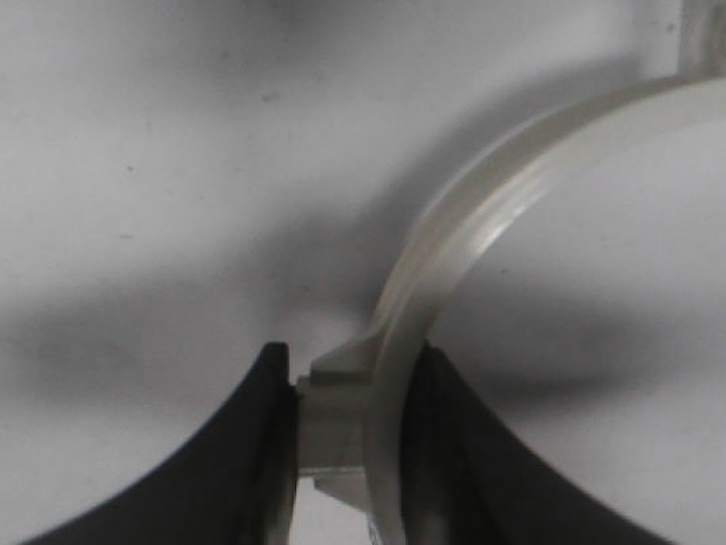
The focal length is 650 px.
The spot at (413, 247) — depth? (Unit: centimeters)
That's 12.4 cm.

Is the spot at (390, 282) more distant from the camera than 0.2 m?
no

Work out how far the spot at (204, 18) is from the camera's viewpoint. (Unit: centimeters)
It's about 11.5 cm away.

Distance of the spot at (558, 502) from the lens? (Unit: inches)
3.0 in.

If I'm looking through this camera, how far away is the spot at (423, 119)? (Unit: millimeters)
Around 126 mm.

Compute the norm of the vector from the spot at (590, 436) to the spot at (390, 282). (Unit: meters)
Just about 0.064 m.

